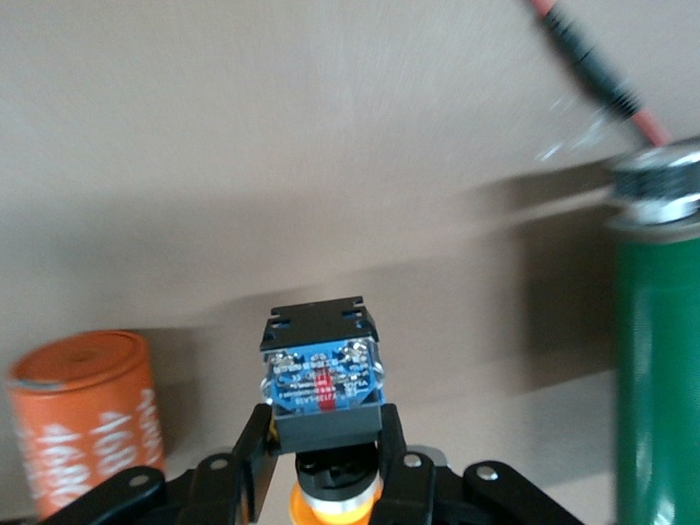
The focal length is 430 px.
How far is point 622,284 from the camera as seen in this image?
0.153 m

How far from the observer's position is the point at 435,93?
179 millimetres

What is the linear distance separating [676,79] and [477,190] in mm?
105

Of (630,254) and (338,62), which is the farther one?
(338,62)

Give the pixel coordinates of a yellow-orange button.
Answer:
(335,520)

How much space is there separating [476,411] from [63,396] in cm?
19.1

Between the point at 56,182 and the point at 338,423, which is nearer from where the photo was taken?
the point at 338,423

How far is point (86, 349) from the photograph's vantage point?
172 millimetres

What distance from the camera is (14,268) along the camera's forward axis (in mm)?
173

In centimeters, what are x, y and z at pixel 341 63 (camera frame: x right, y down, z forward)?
(-0.5, -8.2, 17.0)

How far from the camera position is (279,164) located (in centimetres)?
17.8

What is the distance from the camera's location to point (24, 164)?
163mm

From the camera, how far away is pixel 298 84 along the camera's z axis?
170mm

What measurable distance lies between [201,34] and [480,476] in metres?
0.175

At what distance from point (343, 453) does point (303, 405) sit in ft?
0.081

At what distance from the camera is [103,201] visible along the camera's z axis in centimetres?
17.1

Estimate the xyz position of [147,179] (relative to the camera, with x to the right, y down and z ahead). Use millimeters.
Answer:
(-84, -36, 171)
